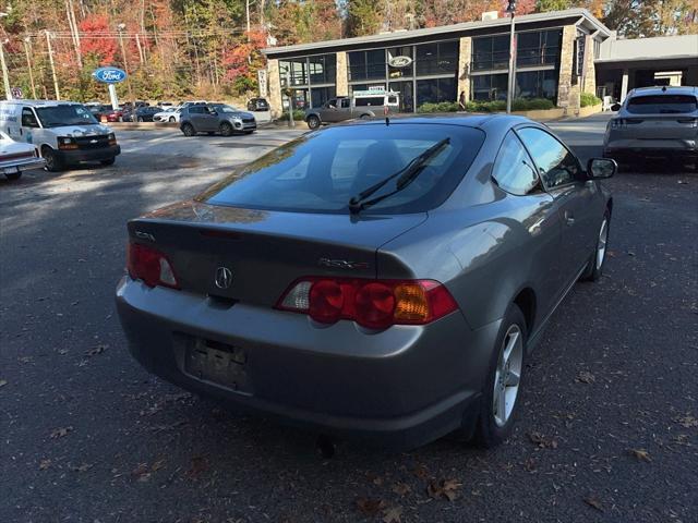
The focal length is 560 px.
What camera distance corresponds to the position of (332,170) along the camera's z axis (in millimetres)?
3182

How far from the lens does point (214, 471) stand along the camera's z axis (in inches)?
105

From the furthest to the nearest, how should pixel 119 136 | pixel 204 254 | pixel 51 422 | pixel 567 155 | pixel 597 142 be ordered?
1. pixel 119 136
2. pixel 597 142
3. pixel 567 155
4. pixel 51 422
5. pixel 204 254

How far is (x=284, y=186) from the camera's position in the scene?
307cm

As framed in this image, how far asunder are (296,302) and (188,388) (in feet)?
2.58

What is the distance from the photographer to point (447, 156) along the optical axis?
2918mm

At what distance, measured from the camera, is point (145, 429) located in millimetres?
3047

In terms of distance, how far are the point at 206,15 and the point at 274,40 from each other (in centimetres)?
2054

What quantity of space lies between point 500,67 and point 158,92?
1883 inches

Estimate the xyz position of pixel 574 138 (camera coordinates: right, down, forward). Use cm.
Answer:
(740, -403, 1844)

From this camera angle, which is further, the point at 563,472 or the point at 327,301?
the point at 563,472

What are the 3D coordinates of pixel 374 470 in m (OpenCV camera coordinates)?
(0.12, 0.99, 2.65)

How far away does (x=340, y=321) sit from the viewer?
214cm

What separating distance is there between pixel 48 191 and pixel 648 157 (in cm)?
1239

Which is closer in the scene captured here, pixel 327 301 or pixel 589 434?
pixel 327 301

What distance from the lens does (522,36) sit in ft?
115

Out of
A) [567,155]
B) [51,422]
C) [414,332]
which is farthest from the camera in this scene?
[567,155]

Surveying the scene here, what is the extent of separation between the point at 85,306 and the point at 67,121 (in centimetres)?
1288

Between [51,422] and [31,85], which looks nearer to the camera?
[51,422]

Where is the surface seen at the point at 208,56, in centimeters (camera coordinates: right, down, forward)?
(-1775, -2604, 7112)

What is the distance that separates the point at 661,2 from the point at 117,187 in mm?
71281

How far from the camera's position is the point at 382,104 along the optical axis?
1204 inches

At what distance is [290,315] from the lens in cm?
223
